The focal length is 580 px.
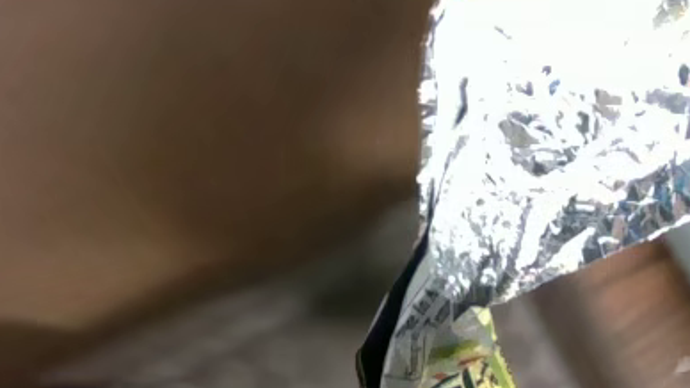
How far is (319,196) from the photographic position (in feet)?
0.685

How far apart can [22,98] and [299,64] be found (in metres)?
0.100

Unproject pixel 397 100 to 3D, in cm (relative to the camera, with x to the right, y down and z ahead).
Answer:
(2.0, -3.4, 21.4)

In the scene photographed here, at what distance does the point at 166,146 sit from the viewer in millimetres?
213

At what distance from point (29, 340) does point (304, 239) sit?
0.331 feet

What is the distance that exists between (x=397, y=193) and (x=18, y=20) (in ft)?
0.499

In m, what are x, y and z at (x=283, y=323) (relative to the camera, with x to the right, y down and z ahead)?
(-0.021, 0.045, 0.200)

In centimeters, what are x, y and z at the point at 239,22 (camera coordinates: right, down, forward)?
(-3.9, -6.3, 22.1)

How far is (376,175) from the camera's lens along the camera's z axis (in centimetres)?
21.0

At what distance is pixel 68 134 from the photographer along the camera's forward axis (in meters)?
0.215

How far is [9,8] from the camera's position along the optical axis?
0.224m

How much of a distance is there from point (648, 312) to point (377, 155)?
4.43 inches

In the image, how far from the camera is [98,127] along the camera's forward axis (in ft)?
0.706

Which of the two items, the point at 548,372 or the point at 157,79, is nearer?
the point at 548,372

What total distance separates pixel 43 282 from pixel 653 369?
0.713 ft

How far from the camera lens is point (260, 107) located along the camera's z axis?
0.215 metres

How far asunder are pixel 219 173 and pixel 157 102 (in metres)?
0.035

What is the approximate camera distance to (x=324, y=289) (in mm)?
202

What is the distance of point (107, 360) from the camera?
199mm
